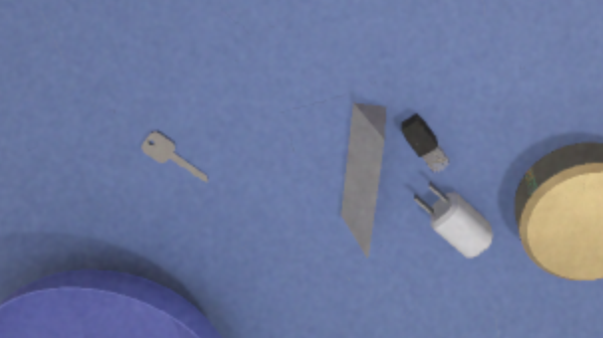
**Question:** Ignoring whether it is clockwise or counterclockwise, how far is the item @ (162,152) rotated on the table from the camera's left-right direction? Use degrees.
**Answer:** 37°

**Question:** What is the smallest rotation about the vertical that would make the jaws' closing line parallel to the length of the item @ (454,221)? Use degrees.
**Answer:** 43°

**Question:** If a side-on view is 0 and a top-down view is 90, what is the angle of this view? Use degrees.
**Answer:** 60°

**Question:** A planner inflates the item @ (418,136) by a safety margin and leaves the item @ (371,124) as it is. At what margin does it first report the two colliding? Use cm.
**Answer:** 1 centimetre

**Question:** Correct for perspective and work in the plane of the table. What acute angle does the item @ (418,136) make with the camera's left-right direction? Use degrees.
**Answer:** 52°

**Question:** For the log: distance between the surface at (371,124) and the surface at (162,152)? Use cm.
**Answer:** 14 centimetres

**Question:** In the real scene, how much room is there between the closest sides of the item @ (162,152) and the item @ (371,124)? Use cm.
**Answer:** 9 centimetres

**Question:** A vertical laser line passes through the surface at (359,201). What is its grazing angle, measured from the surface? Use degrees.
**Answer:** 24°

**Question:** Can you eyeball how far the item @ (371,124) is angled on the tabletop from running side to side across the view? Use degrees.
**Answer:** 86°

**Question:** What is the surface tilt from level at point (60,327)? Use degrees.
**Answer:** 24°

